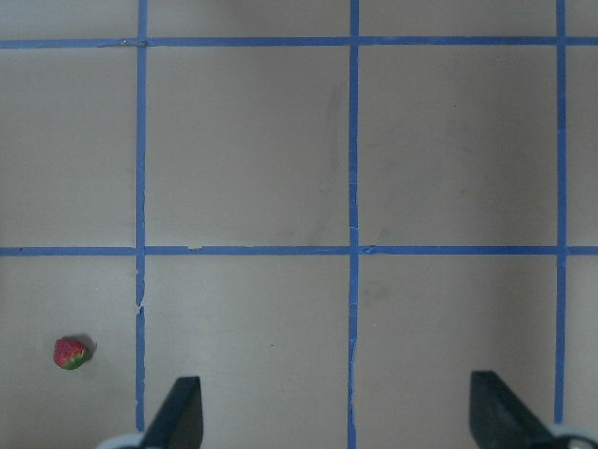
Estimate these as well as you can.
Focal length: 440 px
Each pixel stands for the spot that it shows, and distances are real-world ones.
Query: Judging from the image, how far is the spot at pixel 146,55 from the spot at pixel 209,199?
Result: around 178mm
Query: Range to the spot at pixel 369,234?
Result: around 502mm
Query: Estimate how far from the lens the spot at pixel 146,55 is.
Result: around 502mm
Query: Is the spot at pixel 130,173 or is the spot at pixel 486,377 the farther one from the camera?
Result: the spot at pixel 130,173
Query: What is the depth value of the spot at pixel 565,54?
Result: around 498mm
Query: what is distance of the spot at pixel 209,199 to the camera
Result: around 503mm
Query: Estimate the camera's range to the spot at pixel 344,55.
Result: around 500mm
